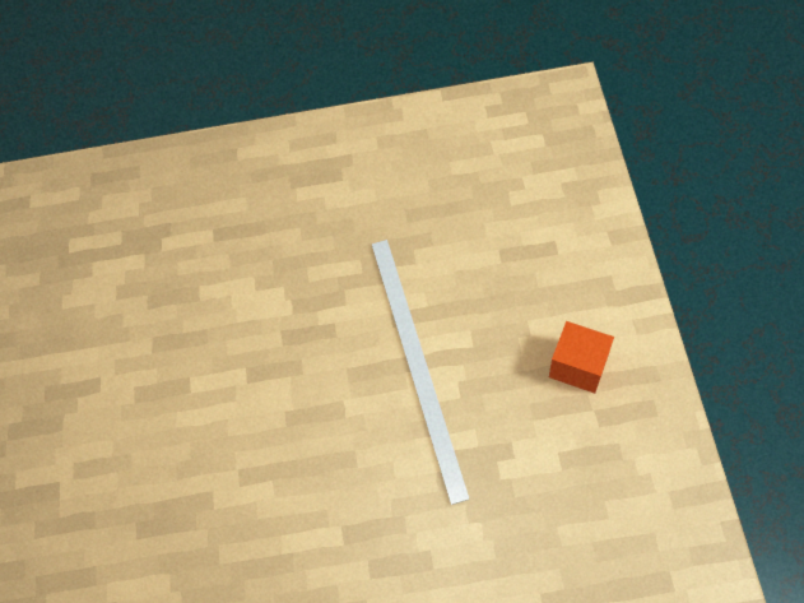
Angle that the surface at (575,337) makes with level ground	0°
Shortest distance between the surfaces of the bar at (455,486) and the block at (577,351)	10 cm
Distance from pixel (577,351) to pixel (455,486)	15 cm
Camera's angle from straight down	27°
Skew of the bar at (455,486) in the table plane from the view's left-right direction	74°
